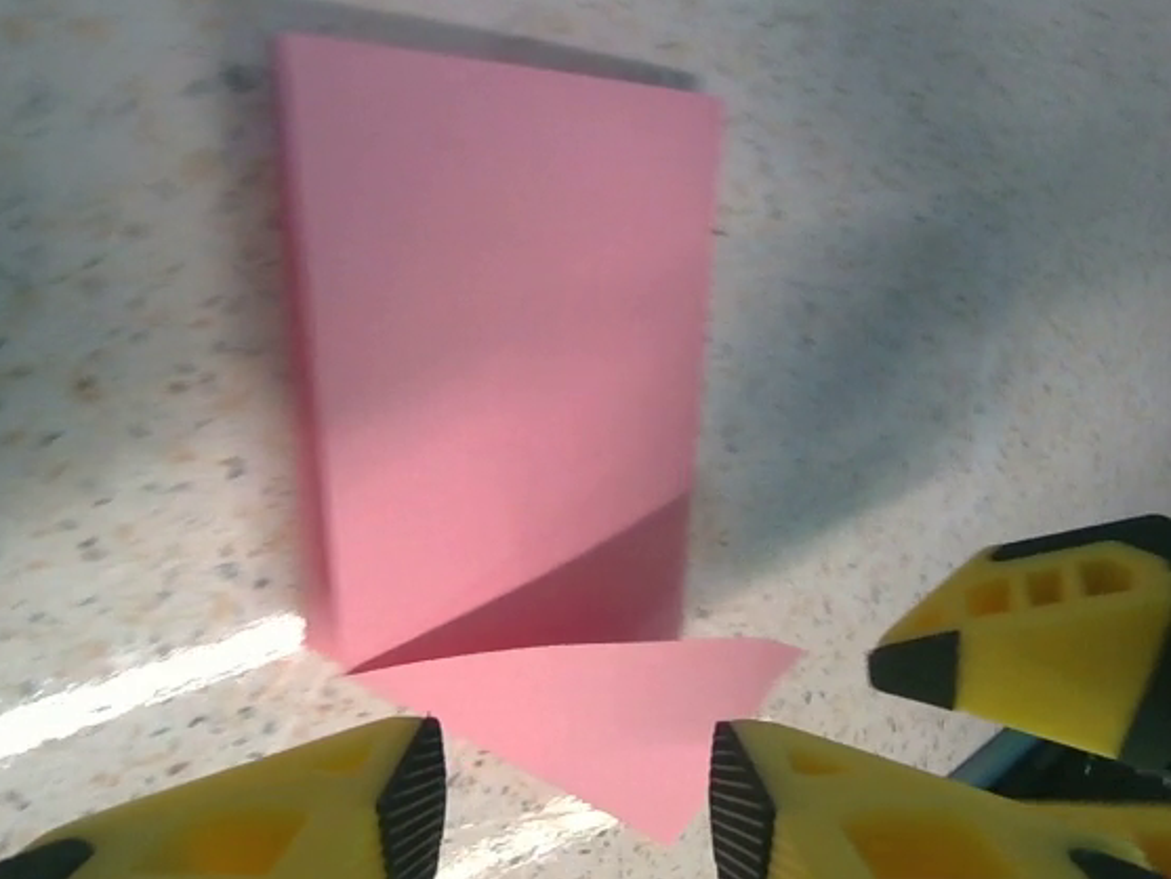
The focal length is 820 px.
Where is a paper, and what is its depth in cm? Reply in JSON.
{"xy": [503, 356], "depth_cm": 15.5}
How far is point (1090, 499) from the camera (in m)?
0.36
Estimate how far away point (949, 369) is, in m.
0.27
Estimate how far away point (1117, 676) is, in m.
0.18
